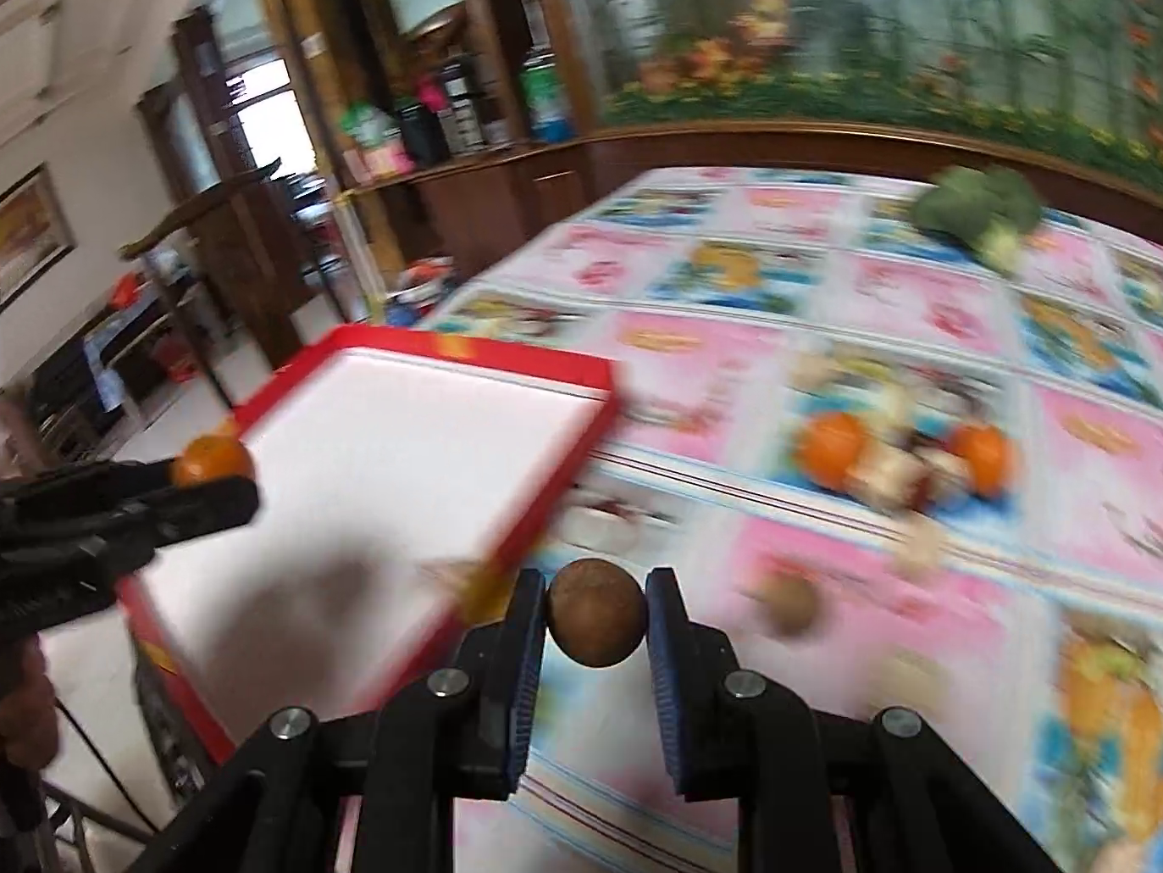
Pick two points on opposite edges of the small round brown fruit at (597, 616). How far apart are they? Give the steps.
True size ≈ 2.5 cm
Edge pixels: (597, 558), (597, 667)
Apparent size = 667 − 558 = 109 px
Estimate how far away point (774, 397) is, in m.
0.266
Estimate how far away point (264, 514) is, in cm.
26.6
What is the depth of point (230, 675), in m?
0.189
